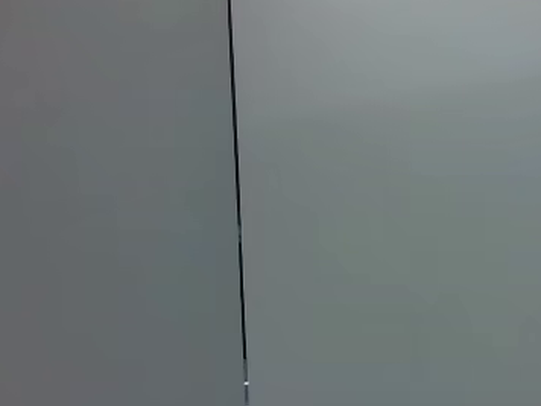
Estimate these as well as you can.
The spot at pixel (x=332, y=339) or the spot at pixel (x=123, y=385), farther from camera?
the spot at pixel (x=332, y=339)
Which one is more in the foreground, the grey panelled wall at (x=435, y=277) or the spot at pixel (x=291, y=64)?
the grey panelled wall at (x=435, y=277)
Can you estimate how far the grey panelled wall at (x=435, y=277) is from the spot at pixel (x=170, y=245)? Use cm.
23.4 centimetres
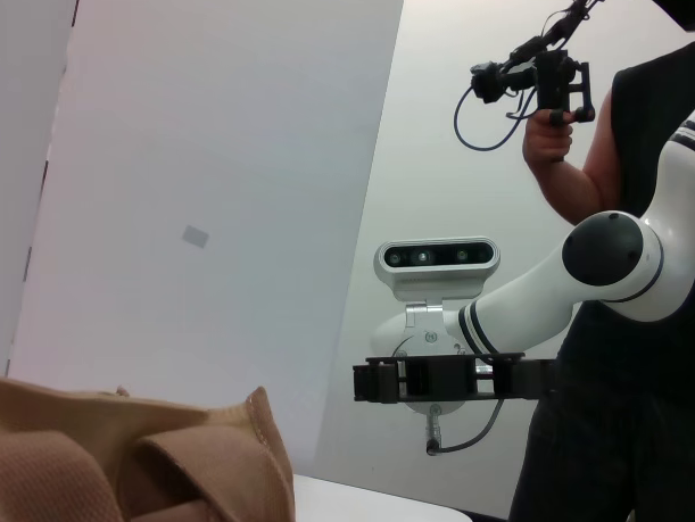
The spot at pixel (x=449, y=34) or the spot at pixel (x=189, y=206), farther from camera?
the spot at pixel (x=449, y=34)
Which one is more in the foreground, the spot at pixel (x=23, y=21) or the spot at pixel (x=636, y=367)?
the spot at pixel (x=23, y=21)
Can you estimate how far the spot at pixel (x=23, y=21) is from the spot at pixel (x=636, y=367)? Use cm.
84.6 centimetres
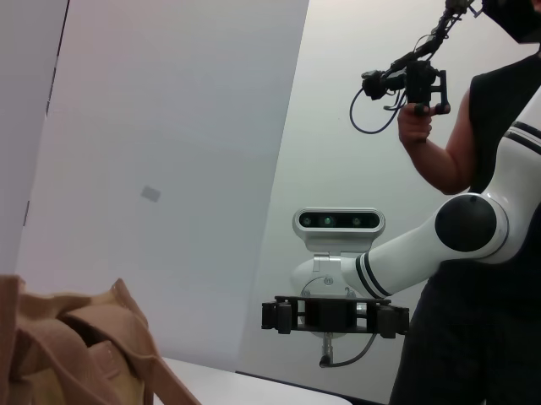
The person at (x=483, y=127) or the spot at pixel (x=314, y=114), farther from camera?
the spot at pixel (x=314, y=114)
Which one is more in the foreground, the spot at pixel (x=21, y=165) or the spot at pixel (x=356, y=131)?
the spot at pixel (x=21, y=165)
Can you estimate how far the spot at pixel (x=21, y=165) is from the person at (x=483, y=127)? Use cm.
81.4 centimetres
